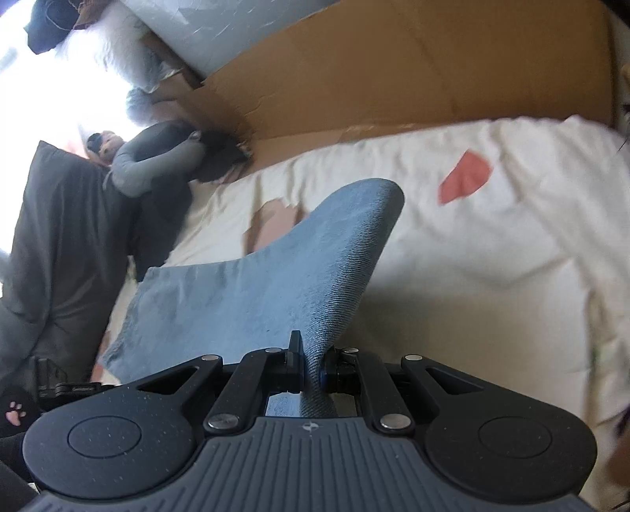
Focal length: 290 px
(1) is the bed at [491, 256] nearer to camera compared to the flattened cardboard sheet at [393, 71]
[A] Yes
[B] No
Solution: [A]
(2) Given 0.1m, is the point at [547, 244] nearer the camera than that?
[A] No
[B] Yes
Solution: [A]
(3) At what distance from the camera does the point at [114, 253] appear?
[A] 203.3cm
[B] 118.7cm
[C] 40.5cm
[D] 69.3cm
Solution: [D]
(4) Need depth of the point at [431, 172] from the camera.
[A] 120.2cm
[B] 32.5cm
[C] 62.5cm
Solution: [B]
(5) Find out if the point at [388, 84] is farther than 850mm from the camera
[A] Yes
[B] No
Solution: [B]
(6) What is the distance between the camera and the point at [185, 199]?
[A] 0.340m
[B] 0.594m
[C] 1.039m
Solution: [B]
